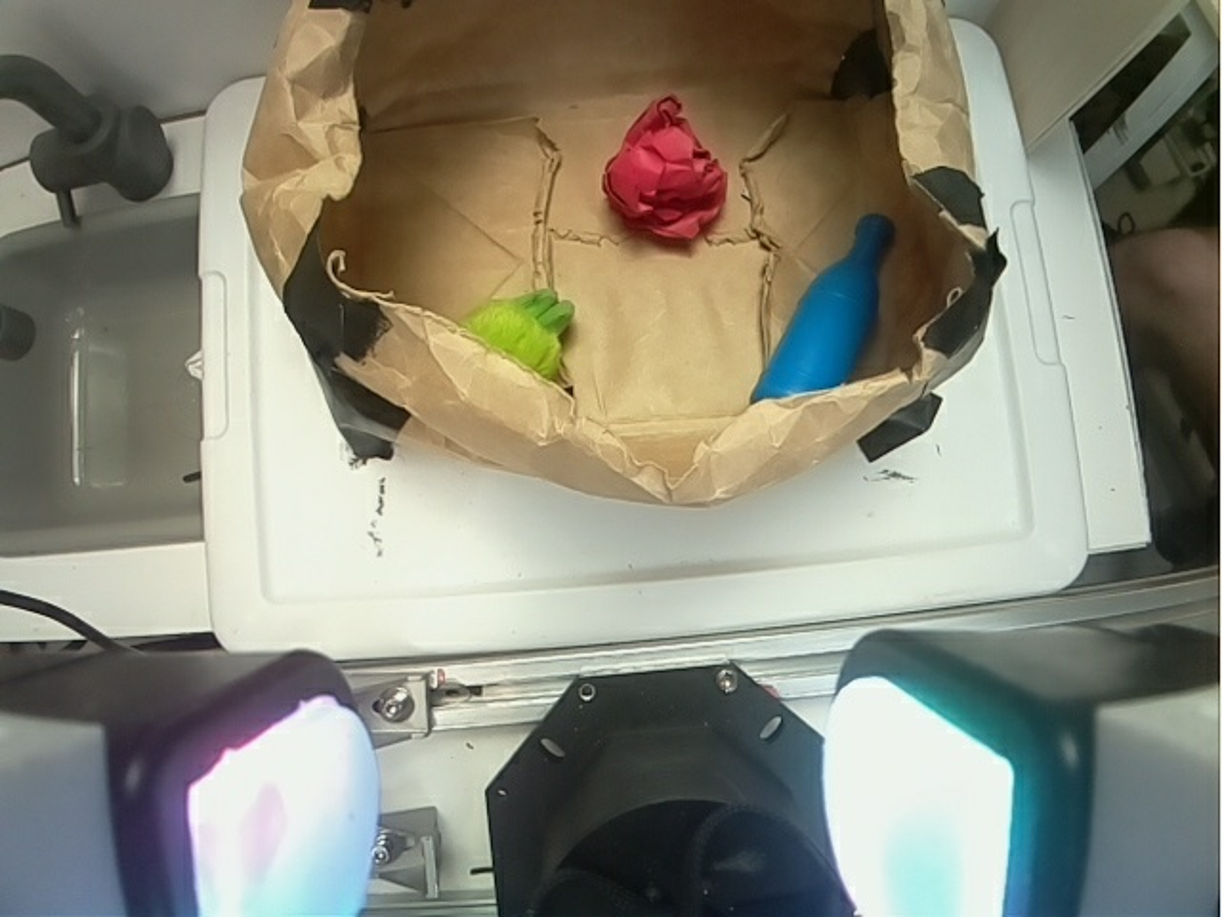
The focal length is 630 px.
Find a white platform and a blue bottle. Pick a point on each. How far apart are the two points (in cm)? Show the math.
White platform: pixel (573, 574), depth ~ 28.6 cm
Blue bottle: pixel (823, 327), depth ~ 26.2 cm
Offset across the image ~ 15.0 cm
Depth offset = 28.6 - 26.2 = 2.4 cm
Distance = sqrt(offset across the image**2 + depth offset**2) = sqrt(15.0**2 + 2.4**2) = 15.2 cm
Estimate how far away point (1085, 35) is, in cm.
24.0
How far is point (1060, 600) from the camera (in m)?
0.282
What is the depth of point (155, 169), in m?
0.310
